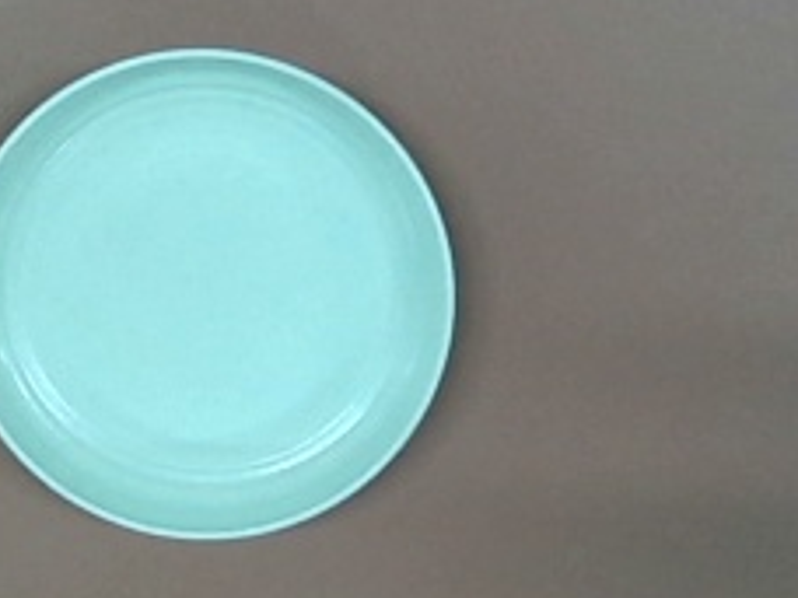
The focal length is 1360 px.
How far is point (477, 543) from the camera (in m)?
0.581
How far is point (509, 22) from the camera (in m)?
0.540
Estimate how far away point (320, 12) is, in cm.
54.0
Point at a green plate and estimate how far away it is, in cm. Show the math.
Pixel: (201, 250)
Edges: (204, 50), (204, 536)
Apparent size = 536 - 50 = 486 px
Real size ≈ 20.0 cm
Distance from the camera = focal length * real size / apparent size = 1360 * 20.0 / 486 = 56.0 cm
